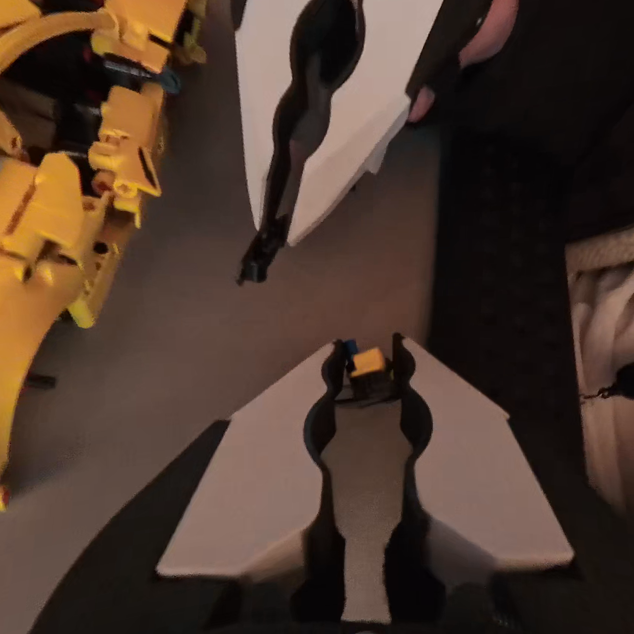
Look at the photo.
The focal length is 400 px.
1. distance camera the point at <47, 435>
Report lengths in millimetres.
154
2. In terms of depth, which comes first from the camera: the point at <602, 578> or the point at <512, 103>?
point at <602, 578>
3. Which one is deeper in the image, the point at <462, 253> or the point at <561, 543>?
point at <462, 253>
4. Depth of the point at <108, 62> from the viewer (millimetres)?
177
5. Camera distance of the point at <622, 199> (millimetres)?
258
